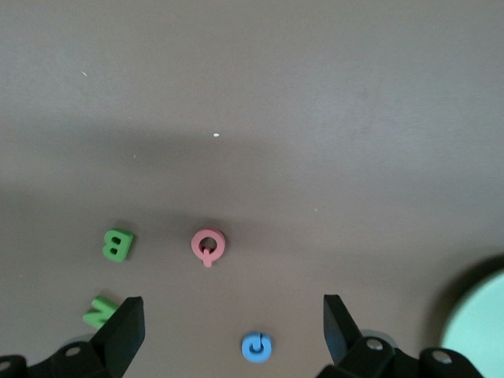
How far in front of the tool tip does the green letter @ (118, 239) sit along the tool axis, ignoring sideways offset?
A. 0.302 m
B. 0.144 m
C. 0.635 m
B.
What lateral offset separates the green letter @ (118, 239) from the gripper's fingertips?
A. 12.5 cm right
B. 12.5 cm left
B.
